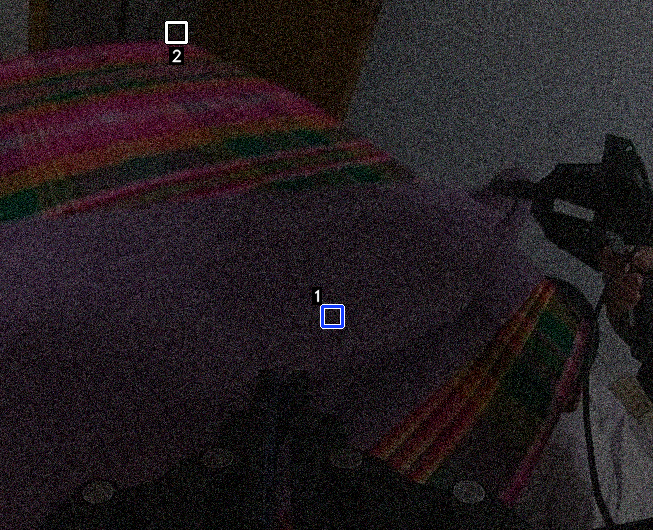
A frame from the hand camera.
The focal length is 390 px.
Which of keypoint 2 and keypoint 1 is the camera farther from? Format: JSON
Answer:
{"result": "keypoint 2"}
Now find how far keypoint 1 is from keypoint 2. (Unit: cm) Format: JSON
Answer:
{"result_cm": 187.2}
